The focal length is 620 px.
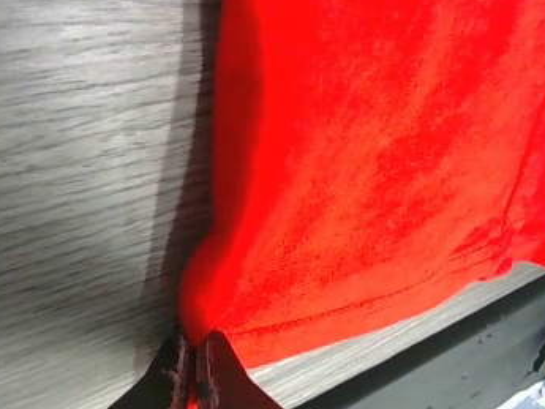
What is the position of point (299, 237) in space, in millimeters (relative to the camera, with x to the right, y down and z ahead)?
(6, 8, 150)

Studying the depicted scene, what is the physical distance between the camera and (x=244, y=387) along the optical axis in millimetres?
100

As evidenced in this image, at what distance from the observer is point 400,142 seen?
0.526 feet

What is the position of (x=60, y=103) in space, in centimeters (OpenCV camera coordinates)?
(-3.3, -1.6, 9.5)

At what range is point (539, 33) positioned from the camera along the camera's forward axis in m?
0.176

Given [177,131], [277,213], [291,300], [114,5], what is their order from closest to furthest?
[114,5]
[177,131]
[277,213]
[291,300]

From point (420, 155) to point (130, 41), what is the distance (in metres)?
0.095

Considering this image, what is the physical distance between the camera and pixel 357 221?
0.540ft

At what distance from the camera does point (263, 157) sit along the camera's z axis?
4.88 inches

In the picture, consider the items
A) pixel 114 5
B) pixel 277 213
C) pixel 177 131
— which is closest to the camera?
pixel 114 5

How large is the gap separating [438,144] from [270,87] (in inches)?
2.85

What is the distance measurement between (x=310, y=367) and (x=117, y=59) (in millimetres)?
136

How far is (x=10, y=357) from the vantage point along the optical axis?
11.4cm

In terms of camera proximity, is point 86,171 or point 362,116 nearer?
point 86,171

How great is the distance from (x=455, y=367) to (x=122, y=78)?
255 mm

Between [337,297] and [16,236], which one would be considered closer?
[16,236]

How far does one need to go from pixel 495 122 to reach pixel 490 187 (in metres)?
0.027

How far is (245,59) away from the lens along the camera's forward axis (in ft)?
0.365

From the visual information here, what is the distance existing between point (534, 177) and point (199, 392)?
168 mm

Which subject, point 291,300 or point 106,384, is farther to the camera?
point 291,300

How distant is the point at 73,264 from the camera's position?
11.3 centimetres

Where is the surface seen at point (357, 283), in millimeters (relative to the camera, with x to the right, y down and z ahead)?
(24, 23, 182)

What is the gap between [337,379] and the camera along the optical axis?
0.223 meters
